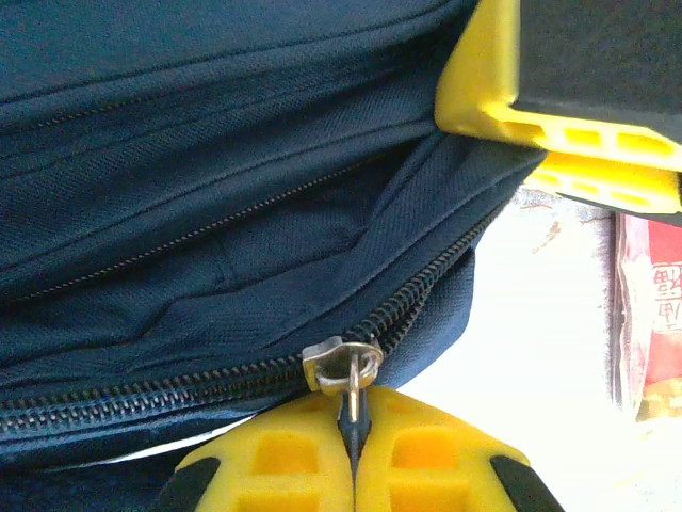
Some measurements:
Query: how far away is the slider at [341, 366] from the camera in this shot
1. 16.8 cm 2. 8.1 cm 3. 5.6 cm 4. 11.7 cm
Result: 2
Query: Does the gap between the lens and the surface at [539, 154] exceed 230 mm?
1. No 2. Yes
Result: 1
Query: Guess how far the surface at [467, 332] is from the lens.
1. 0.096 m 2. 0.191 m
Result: 2
